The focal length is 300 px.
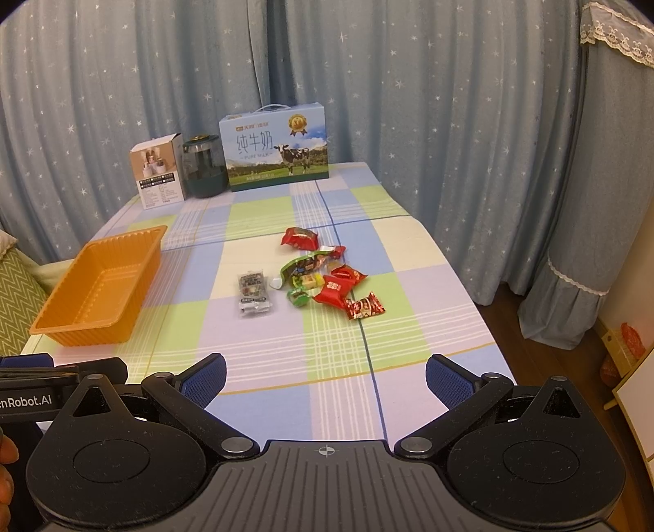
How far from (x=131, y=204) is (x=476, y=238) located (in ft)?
4.544

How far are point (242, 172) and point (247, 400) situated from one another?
2.086ft

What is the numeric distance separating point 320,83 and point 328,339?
32.45 inches

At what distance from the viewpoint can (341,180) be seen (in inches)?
31.53

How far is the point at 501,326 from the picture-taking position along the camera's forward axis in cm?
133.5

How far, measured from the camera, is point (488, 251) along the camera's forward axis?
1261 mm

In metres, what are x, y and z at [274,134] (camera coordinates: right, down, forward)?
(-0.135, -0.384, 0.722)

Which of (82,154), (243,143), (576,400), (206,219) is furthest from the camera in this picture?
(82,154)

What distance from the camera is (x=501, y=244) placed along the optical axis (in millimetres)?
1197

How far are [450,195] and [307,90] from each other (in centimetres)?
73.6

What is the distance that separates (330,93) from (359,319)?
2.579ft

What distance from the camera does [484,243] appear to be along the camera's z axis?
1.249 meters

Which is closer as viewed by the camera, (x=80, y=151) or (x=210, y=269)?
(x=210, y=269)

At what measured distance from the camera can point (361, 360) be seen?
1.171ft

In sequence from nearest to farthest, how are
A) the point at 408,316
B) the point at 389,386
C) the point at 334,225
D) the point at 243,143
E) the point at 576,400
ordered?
the point at 576,400, the point at 389,386, the point at 408,316, the point at 334,225, the point at 243,143

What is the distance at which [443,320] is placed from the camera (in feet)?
1.295

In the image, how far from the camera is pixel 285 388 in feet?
1.091

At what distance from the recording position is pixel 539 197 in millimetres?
1109

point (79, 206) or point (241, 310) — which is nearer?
point (241, 310)

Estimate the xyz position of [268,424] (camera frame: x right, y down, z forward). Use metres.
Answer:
(-0.061, 0.150, 0.297)

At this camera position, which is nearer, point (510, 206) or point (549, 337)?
point (510, 206)

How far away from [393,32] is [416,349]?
0.945 meters

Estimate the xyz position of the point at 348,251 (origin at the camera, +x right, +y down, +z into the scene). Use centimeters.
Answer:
(3.9, -5.6, 53.7)
